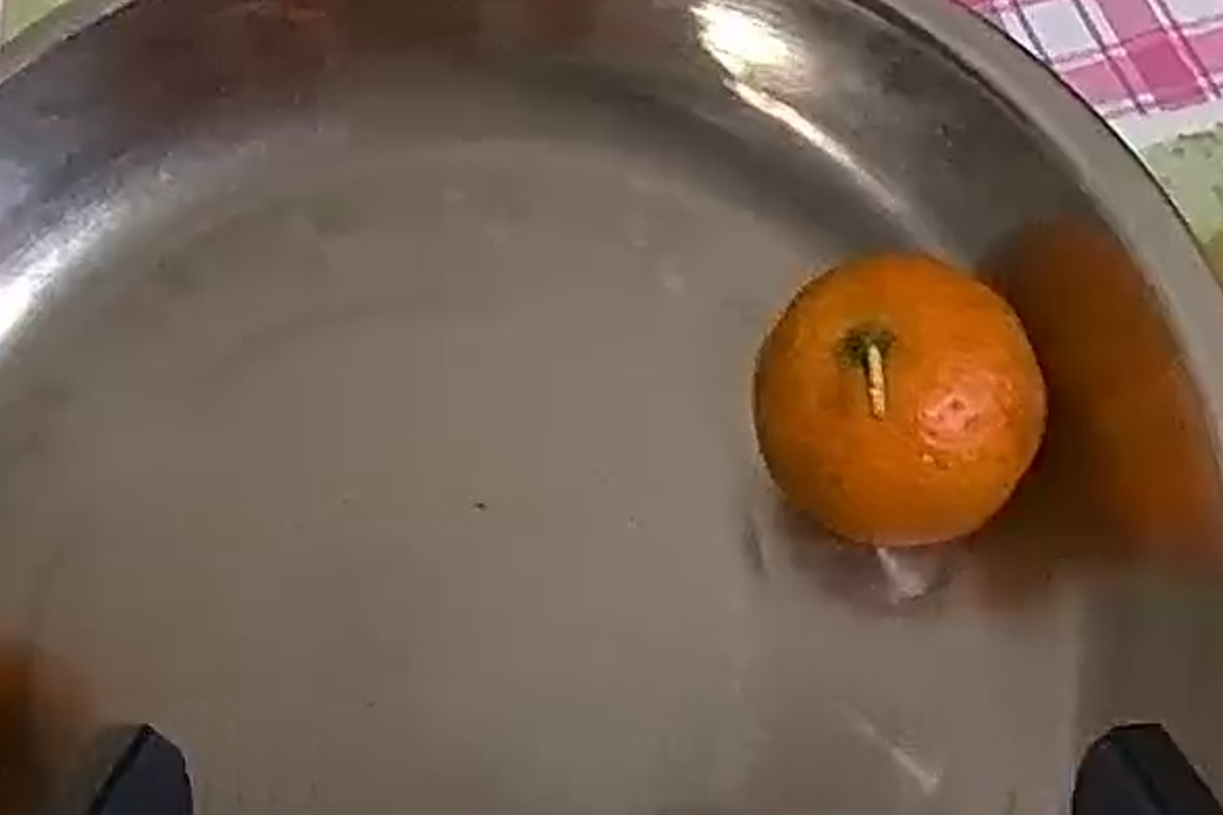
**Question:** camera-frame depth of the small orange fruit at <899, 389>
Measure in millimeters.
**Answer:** 145 mm

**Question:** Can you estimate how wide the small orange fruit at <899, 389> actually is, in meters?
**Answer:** 0.035 m

